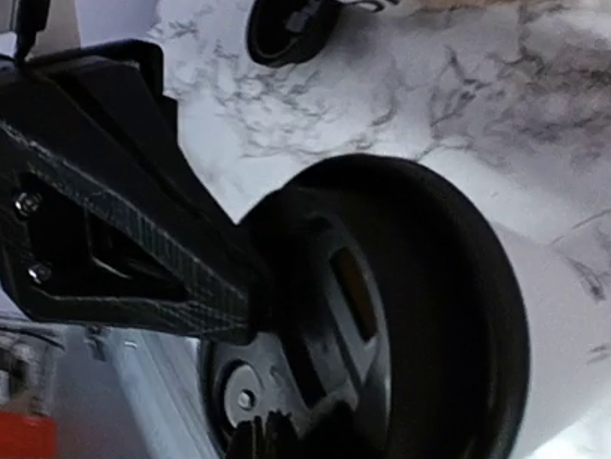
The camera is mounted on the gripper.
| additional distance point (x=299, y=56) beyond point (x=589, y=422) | 15.6 cm |
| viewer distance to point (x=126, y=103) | 11.8 cm |
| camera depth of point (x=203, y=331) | 10.6 cm |
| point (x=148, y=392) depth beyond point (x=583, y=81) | 27.0 cm |
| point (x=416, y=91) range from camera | 24.6 cm |
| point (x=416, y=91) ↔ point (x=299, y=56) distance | 9.6 cm |
